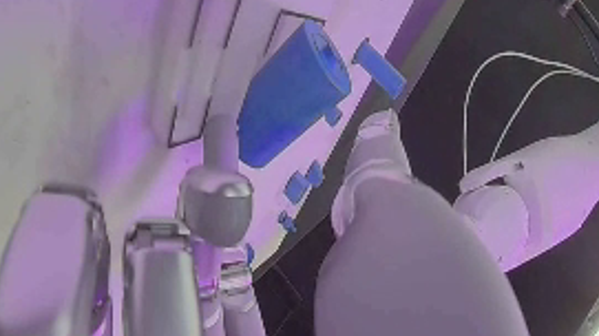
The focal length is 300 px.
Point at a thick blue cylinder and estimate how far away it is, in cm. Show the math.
Location: (308, 76)
Edges: (259, 71), (310, 122)
Apparent span = √((310 - 259)² + (122 - 71)²) = 72 px
Physical span ≈ 2.9 cm
Distance from the camera = focal length · physical span / apparent span = 300 · 2.9 / 72 = 12.1 cm
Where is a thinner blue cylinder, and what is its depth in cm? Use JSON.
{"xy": [385, 76], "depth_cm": 21.1}
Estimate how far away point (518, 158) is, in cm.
29.8
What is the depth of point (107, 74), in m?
0.088
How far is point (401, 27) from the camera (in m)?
0.294
